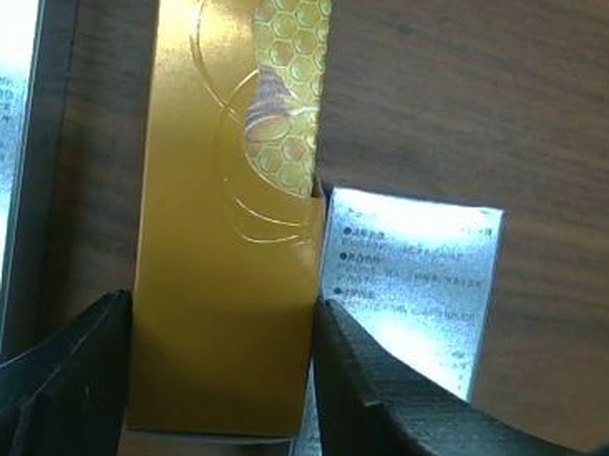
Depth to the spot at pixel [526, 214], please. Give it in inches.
Roughly 7.9 in.
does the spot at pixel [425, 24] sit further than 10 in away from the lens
No.
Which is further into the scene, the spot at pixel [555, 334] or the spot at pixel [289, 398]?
The spot at pixel [555, 334].
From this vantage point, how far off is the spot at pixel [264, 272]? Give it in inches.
Roughly 5.4 in.
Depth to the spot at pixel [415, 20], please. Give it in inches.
Roughly 7.3 in.
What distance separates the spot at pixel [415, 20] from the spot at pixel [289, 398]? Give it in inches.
Roughly 4.4 in.
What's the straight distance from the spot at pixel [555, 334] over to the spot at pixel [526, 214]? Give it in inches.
Roughly 1.5 in.
